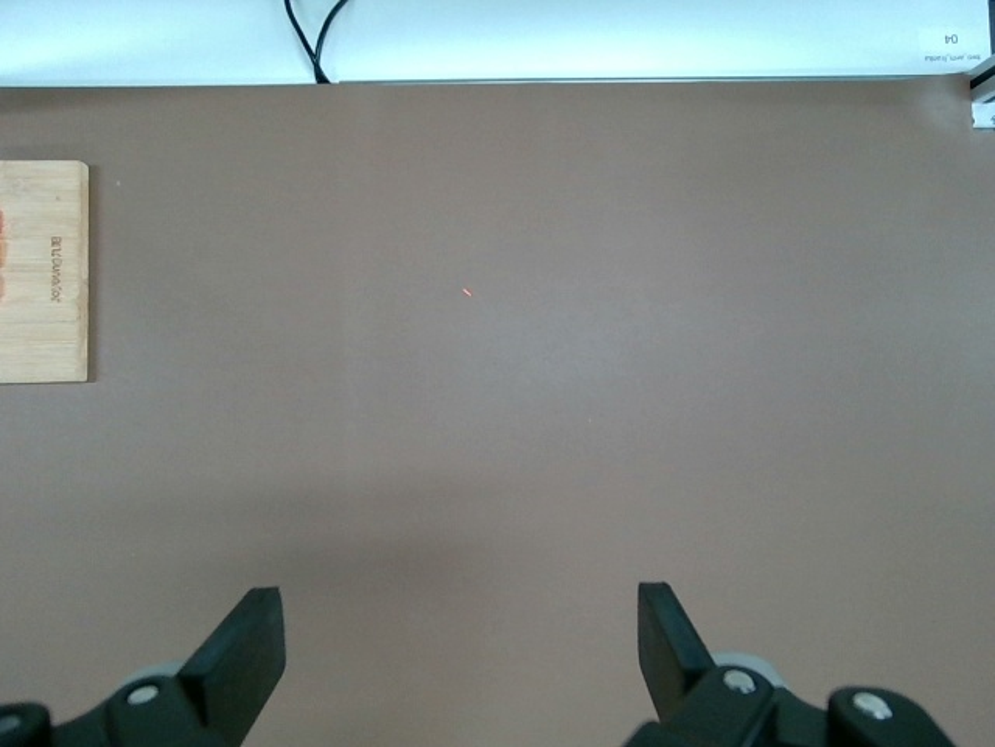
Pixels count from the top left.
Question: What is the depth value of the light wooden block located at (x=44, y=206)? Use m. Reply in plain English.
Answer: The photo places the light wooden block located at (x=44, y=206) at a depth of 0.642 metres.

